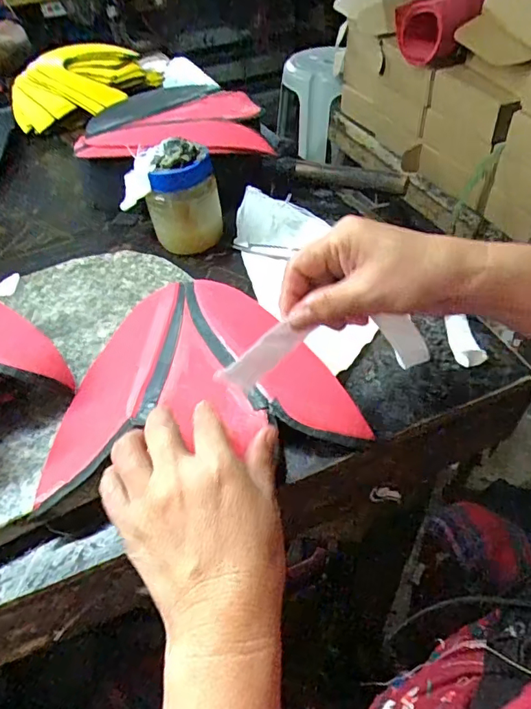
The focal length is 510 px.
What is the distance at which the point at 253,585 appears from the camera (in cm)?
23.7

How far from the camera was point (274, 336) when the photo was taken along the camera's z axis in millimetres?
326

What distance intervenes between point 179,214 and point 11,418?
0.263m

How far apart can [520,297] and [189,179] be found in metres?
0.333

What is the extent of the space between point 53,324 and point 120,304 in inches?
2.41

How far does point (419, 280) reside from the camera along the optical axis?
29.6 centimetres

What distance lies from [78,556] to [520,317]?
0.317 m

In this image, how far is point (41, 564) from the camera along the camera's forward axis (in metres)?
0.323

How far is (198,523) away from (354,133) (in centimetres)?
143.7

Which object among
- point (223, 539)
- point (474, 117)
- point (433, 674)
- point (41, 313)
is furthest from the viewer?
point (474, 117)

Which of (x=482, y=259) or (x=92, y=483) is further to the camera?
(x=92, y=483)

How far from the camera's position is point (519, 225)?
0.929 meters

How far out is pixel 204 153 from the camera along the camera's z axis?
508 mm

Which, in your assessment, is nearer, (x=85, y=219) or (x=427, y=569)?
(x=427, y=569)

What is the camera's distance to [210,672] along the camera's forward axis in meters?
0.217

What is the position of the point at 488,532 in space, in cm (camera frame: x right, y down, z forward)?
(25.1, 20.0, 56.9)

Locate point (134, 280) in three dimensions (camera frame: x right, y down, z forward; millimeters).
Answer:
(-129, -72, 497)

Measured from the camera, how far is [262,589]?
238mm

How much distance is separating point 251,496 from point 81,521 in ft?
0.478

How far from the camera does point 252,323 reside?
42.5 centimetres

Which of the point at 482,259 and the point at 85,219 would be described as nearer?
the point at 482,259

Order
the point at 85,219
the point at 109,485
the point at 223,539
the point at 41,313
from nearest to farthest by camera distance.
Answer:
the point at 223,539 → the point at 109,485 → the point at 41,313 → the point at 85,219

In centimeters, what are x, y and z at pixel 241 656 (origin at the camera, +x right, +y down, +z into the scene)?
(-1.1, 13.1, 22.0)
